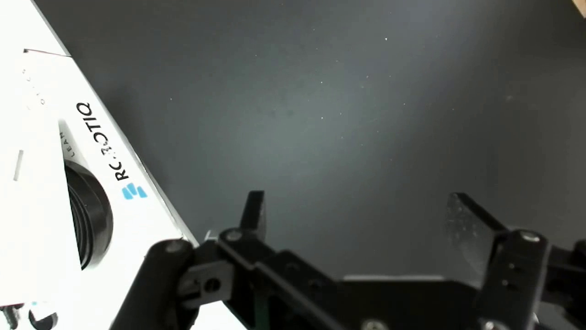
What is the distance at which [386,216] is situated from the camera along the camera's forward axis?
548mm

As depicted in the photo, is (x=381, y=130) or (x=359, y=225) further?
(x=359, y=225)

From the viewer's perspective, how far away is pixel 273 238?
0.610 meters

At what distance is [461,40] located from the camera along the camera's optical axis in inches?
18.72

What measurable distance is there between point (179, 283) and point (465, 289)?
0.080 metres

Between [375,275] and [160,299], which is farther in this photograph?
[375,275]

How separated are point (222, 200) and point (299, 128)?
0.201m

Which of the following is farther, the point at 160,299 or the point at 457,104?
the point at 457,104

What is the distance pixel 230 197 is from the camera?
2.025 feet

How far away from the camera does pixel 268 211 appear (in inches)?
23.72

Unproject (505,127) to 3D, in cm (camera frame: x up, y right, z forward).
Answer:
(5.6, 30.2, 48.1)

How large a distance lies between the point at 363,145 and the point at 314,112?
95 millimetres

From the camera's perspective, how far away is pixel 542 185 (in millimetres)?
482

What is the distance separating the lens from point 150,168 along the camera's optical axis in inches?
25.60

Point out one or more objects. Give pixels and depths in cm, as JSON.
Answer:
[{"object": "table", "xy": [297, 114], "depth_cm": 55.6}]

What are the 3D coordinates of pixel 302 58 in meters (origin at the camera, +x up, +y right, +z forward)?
(0.172, 0.012, 0.537)

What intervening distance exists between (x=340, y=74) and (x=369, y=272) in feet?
1.093

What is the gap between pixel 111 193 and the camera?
649 mm
